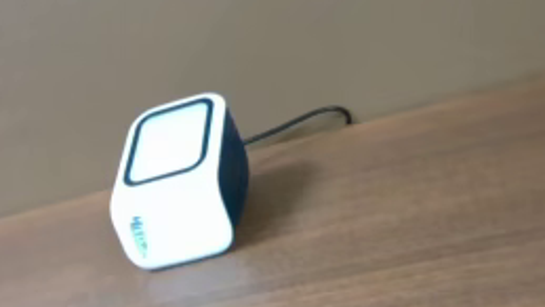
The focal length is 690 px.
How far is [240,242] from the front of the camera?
53.0 centimetres

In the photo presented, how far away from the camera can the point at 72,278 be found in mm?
587

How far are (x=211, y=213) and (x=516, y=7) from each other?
0.308m

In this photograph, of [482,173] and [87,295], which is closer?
[482,173]

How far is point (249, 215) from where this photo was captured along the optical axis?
56.2 centimetres

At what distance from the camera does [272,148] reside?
0.665 metres

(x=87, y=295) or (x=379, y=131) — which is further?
(x=379, y=131)

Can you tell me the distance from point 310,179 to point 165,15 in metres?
0.202

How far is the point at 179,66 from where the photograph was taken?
652 millimetres

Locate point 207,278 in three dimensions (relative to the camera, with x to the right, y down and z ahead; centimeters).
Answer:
(-4.5, 9.0, 50.7)

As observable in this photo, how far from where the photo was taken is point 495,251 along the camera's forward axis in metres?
0.402

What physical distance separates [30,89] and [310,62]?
27.8cm

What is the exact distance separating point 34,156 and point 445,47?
430 millimetres

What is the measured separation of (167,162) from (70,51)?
0.641ft

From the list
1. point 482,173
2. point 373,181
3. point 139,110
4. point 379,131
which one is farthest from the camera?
point 139,110

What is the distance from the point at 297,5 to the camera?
0.601 meters

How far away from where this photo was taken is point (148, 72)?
2.174ft

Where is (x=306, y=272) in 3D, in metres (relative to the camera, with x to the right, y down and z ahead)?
(0.024, 0.079, 0.462)

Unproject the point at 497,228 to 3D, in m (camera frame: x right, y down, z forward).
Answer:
(0.143, 0.047, 0.419)

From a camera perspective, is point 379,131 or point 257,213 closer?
point 257,213

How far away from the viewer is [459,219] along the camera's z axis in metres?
0.444

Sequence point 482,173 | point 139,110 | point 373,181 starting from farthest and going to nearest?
point 139,110
point 373,181
point 482,173

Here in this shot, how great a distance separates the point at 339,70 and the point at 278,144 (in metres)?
0.099
